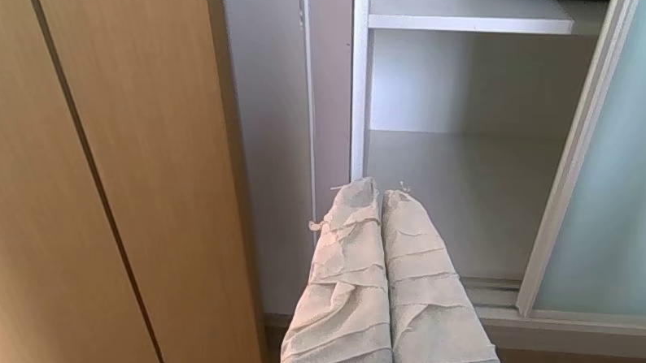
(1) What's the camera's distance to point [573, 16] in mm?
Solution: 682 millimetres
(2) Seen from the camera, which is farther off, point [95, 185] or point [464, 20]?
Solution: Point [464, 20]
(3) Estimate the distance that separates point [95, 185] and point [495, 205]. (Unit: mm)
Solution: 801 millimetres
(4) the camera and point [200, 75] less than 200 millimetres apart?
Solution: No
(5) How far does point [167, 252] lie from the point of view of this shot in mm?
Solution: 577 millimetres
